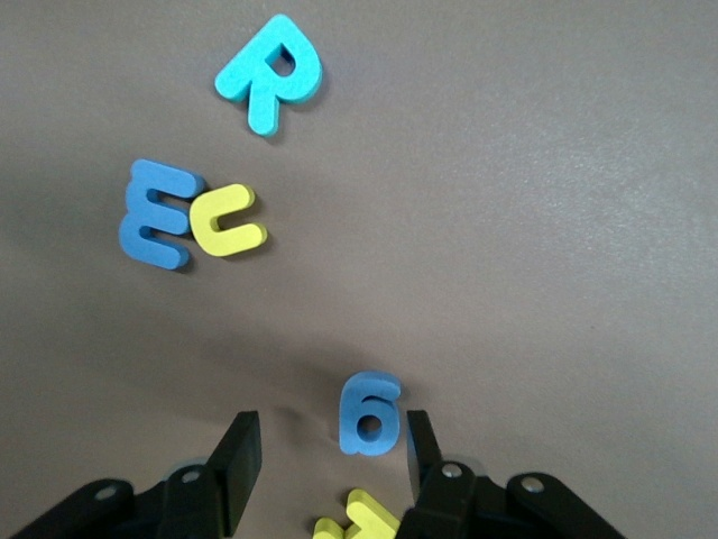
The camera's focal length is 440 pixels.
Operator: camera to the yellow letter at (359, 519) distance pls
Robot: About 177 mm.
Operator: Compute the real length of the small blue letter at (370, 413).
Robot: About 34 mm.
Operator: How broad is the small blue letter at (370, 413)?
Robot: About 23 mm.
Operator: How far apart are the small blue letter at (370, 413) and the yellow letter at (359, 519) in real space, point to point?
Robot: About 48 mm.
